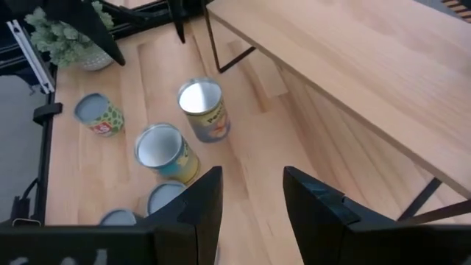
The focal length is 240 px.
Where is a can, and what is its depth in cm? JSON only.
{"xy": [200, 93], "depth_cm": 35.9}
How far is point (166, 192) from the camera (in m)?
0.338
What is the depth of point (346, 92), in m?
0.268
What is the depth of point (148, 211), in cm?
32.8
